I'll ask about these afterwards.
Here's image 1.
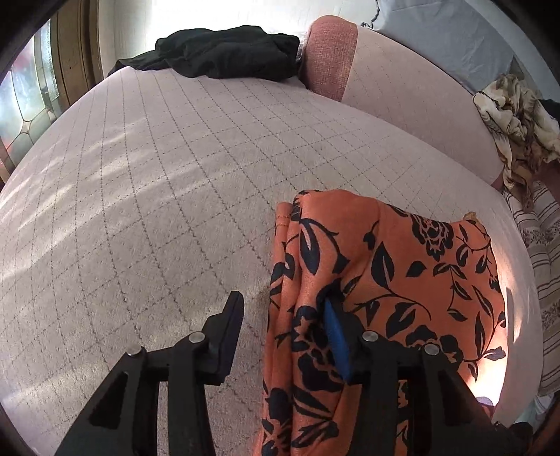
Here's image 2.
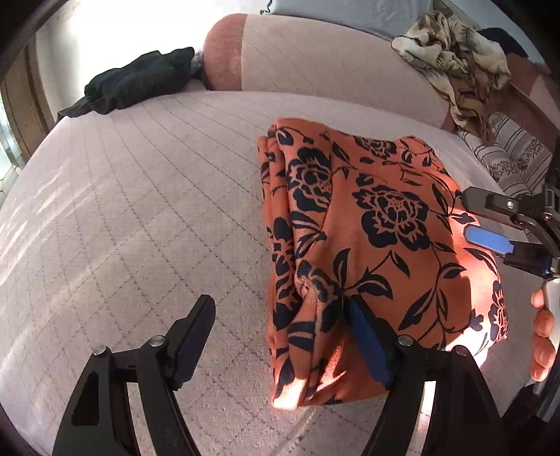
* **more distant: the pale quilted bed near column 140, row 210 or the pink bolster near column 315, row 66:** The pink bolster.
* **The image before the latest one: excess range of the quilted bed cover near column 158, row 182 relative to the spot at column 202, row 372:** 99 mm.
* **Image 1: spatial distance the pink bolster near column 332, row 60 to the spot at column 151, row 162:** 419 mm.
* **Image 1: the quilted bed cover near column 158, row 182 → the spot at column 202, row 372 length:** 160 mm.
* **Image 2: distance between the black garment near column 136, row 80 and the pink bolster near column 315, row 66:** 458 mm.
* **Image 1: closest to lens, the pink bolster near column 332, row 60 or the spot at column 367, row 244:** The spot at column 367, row 244.
